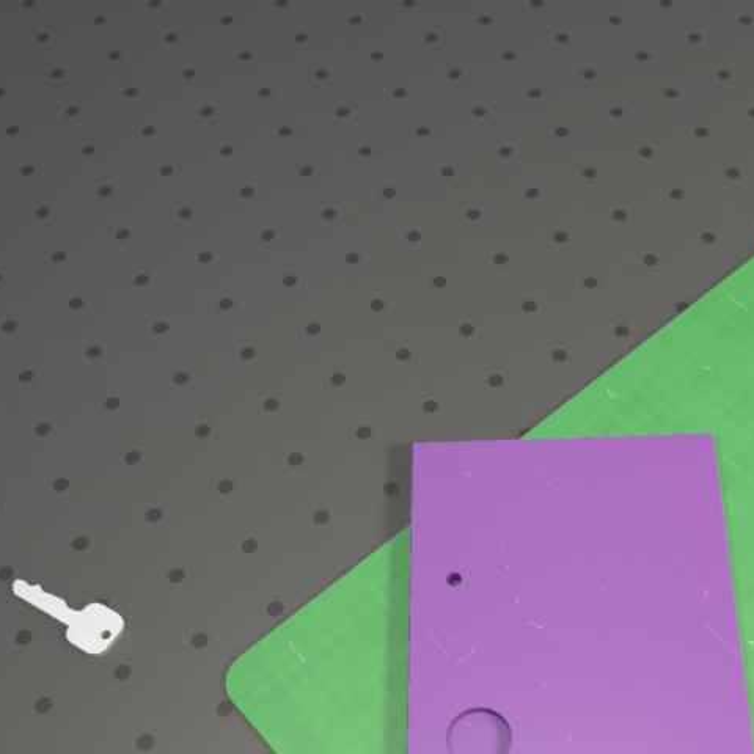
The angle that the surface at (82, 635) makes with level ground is 1 deg.
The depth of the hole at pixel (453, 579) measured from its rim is 0.3 in.
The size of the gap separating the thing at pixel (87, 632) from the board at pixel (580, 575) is 4.3 in.
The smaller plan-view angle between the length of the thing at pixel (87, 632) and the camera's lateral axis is 33 deg.
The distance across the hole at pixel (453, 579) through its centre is 0.2 in.
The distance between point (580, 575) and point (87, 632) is 7.4 in.
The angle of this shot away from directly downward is 36 deg.
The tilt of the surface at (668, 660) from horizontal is 0 deg.
